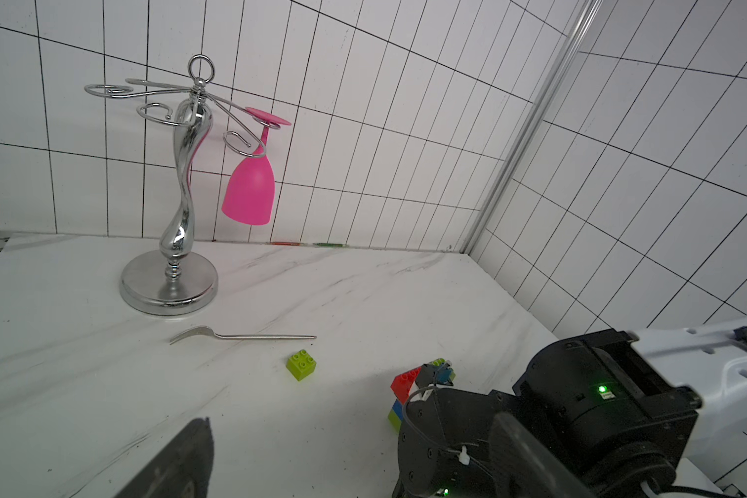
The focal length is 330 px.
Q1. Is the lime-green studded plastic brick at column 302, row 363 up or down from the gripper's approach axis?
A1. down

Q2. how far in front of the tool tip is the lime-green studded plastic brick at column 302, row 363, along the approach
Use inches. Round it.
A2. around 12 inches

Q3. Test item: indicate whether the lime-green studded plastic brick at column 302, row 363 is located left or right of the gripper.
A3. left

